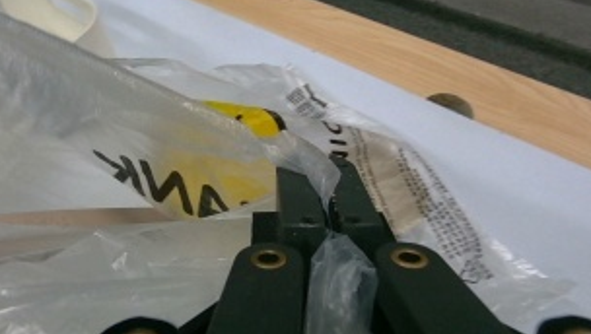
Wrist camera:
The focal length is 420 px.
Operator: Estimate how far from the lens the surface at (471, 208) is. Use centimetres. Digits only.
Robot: 33.6
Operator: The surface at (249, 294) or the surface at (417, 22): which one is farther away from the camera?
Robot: surface at (417, 22)
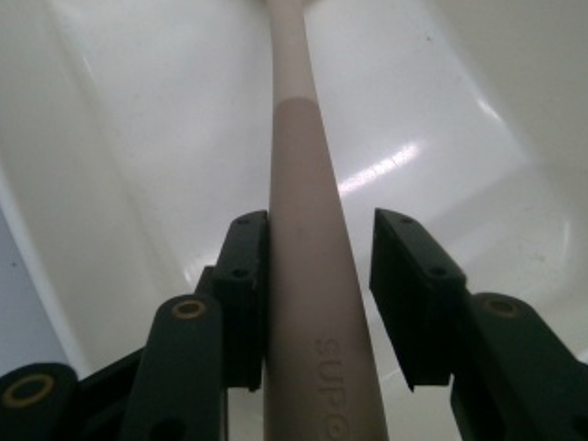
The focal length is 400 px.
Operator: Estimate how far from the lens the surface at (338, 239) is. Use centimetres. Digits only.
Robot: 8.4
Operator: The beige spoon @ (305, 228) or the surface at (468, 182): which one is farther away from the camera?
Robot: surface at (468, 182)
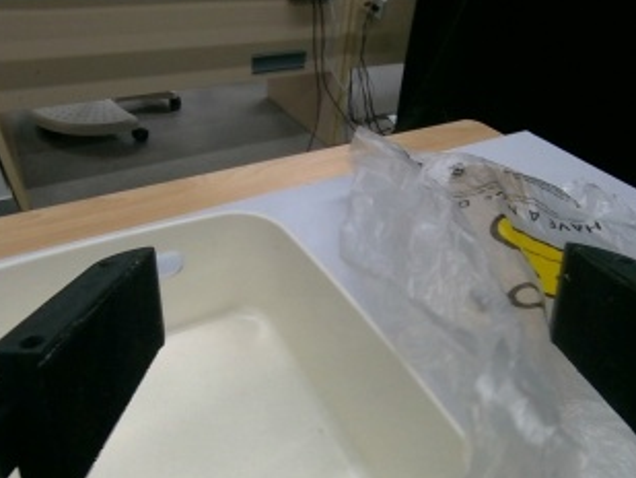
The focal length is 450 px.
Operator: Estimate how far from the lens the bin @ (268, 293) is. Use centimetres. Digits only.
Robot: 33.0
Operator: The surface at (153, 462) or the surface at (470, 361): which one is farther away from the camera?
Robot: surface at (470, 361)
